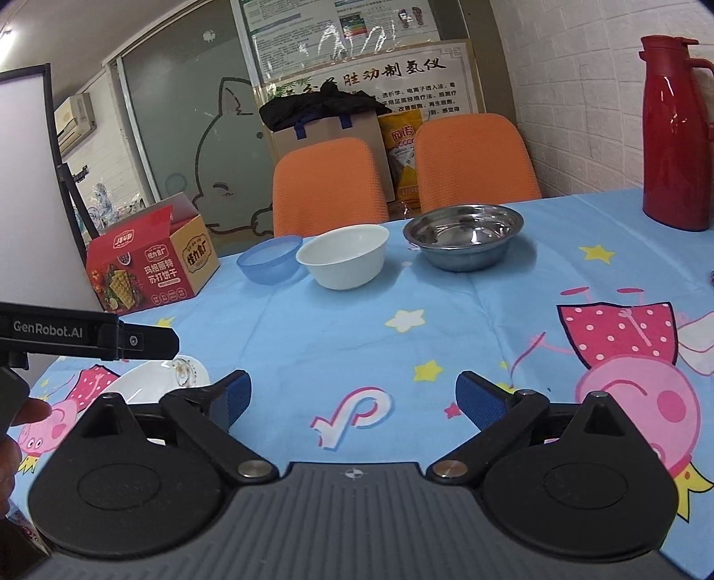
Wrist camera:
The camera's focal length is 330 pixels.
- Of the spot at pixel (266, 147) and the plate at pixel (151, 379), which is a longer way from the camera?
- The spot at pixel (266, 147)
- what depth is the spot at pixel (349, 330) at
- 32.1 centimetres
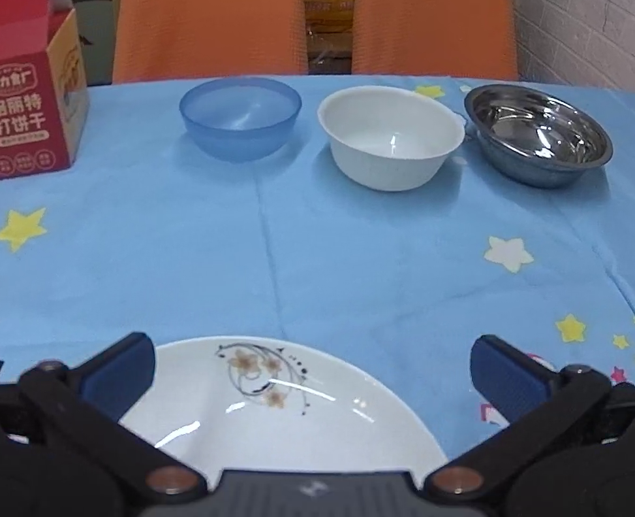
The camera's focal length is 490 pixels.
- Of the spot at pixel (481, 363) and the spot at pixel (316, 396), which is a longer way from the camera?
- The spot at pixel (316, 396)
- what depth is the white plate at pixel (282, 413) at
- 20.6 centimetres
